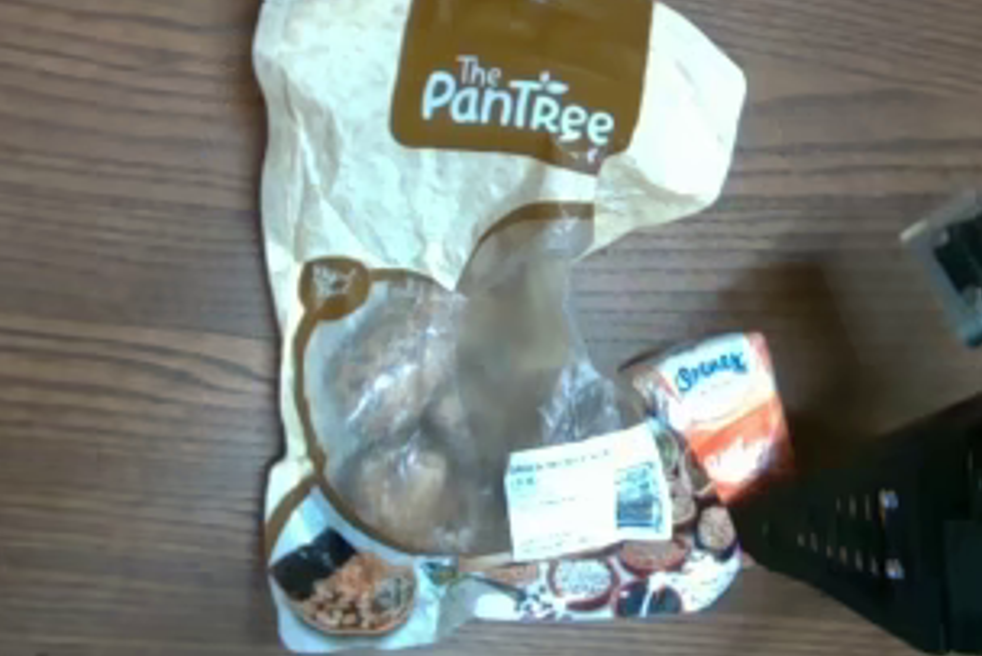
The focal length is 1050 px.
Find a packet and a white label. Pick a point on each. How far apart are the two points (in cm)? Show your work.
Packet: at (499, 101), depth ≈ 28.9 cm
White label: at (586, 489), depth ≈ 30.6 cm
Gap in the image plane ≈ 11.1 cm
Depth gap = 30.6 - 28.9 = 1.7 cm
Straight-line distance = √(gap in the image plane² + depth gap²) = √(11.1² + 1.7²) = 11.2 cm
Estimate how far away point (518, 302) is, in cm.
32.3
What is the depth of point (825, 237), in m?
0.388
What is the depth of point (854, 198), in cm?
39.1
